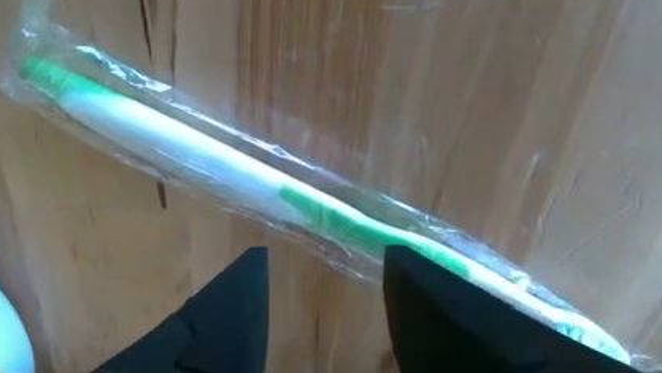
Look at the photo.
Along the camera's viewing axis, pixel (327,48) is 10.2 centimeters out.
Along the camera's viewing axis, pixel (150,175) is 11.2 centimeters out.
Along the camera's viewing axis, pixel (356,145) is 11.5 centimeters out.
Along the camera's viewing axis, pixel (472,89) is 11.1 centimeters out.
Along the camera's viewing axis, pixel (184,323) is 6.9 centimeters out.
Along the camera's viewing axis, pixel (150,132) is 10.6 centimeters out.
